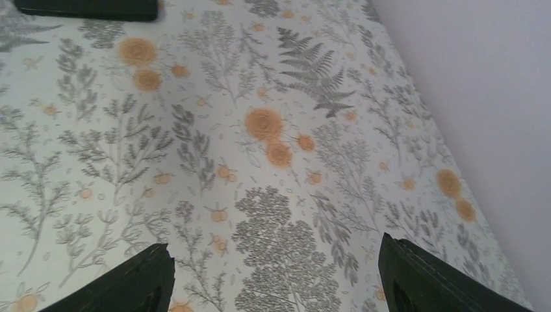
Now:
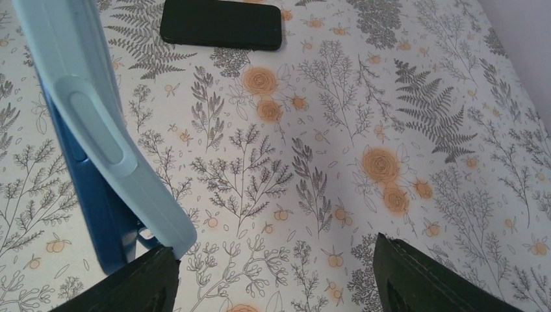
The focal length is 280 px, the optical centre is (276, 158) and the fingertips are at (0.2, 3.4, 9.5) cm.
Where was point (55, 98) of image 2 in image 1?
out of view
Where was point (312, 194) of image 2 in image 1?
[194, 156]
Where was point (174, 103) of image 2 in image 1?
[36, 76]
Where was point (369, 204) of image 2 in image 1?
[252, 160]
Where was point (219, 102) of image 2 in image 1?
[90, 74]
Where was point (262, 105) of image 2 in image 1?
[140, 75]
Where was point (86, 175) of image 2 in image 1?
out of view
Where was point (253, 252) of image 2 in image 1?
[132, 217]
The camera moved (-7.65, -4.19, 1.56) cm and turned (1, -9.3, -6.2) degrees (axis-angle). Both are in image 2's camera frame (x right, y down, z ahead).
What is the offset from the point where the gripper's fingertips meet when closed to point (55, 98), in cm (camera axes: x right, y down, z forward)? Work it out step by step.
Match in image 1: out of view, so can't triangulate
Estimated depth ≈ 6.7 cm
Right of the camera = (x - centre x) × depth / focal length = (55 - 276) × 6.7 / 280 = -5.3 cm
Down from the camera = (y - centre y) × depth / focal length = (98 - 158) × 6.7 / 280 = -1.4 cm
From the fingertips = (right, down, depth) - fingertips = (-5.3, -1.4, 6.7) - (0.2, 3.4, 9.5) = (-5.5, -4.8, -2.8) cm
Between the fingers? no
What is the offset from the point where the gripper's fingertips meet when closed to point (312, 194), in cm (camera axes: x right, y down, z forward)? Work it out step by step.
Match in image 1: (194, 156)
Lens distortion: small
Without the rotation = (194, 156) rotated by (-1, 9.3, 6.2) degrees = (242, 155)
Parallax in x = 242 - 312 = -70 px
Pixels from centre = 242 - 276 = -34 px
Depth = (focal length × move right - pixels from centre × move ahead) / parallax = (280 × (-7.65) - (-34) × 1.56) / (-70) = (-2142 - (-53.04)) / (-70) = -2088.96 / (-70) = 29.8 cm
Right of the camera = (x - centre x) × depth / focal length = (312 - 276) × 29.8 / 280 = 3.8 cm
Down from the camera = (y - centre y) × depth / focal length = (194 - 158) × 29.8 / 280 = 3.8 cm
From the fingertips = (right, down, depth) - fingertips = (3.8, 3.8, 29.8) - (0.2, 3.4, 9.5) = (3.6, 0.4, 20.3) cm
Between the fingers? no
